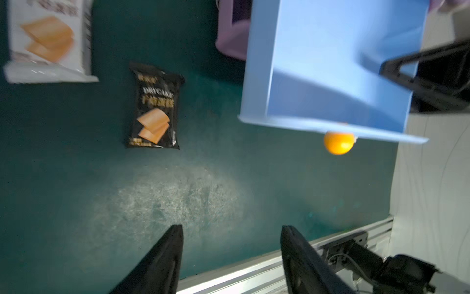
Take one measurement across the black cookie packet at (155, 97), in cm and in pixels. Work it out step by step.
Actual size ~ 7.7 cm
Opposite edges: (153, 147), (157, 67)
Apparent size = sqrt((157 - 153)**2 + (147 - 67)**2) = 80 px
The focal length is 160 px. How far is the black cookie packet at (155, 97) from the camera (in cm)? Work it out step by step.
Distance from the camera = focal length * actual size / apparent size = 160 * 7.7 / 80 = 15.4 cm
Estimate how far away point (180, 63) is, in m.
0.183
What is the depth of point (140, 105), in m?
0.158
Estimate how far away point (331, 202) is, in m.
0.361
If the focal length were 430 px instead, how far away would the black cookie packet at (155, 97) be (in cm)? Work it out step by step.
Distance from the camera = focal length * actual size / apparent size = 430 * 7.7 / 80 = 41.4 cm
